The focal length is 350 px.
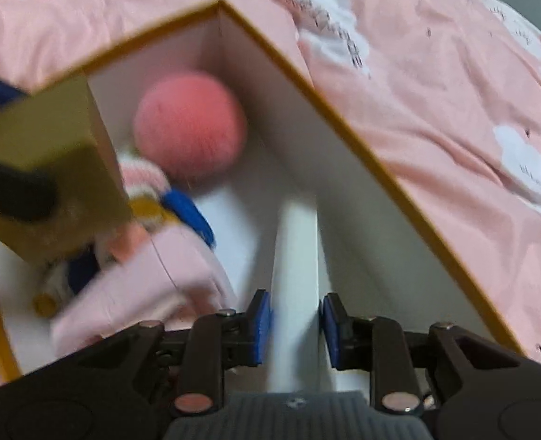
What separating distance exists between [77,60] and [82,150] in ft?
0.556

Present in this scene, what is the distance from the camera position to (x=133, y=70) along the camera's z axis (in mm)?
230

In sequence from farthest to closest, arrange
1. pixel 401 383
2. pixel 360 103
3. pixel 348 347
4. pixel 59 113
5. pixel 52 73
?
pixel 360 103 > pixel 52 73 > pixel 59 113 > pixel 348 347 > pixel 401 383

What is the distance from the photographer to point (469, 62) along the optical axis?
0.378m

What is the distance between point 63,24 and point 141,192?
0.593 ft

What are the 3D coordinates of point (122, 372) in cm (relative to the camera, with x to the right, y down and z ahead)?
(-3.1, 3.1, 6.4)

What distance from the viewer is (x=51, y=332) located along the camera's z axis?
7.16 inches

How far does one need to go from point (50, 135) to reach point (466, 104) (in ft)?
1.383

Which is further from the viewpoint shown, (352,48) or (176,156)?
(352,48)

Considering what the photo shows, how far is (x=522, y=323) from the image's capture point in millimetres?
281

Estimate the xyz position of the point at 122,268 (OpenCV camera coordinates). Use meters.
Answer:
(-0.079, 0.026, 0.176)

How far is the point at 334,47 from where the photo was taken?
1.227 ft

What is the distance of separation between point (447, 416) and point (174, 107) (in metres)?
0.234

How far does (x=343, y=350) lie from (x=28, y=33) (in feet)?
1.027

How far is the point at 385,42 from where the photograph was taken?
384 millimetres

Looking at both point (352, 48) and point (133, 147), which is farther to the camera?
point (352, 48)

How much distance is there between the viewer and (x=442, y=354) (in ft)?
0.234

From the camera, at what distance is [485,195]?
0.332 meters

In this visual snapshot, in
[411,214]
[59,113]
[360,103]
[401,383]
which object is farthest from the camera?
[360,103]

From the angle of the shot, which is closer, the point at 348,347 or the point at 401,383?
the point at 401,383

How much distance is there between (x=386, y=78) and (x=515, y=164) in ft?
0.609

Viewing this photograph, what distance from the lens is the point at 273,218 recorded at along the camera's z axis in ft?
0.827

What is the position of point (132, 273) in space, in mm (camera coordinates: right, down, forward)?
(-73, 28, 175)
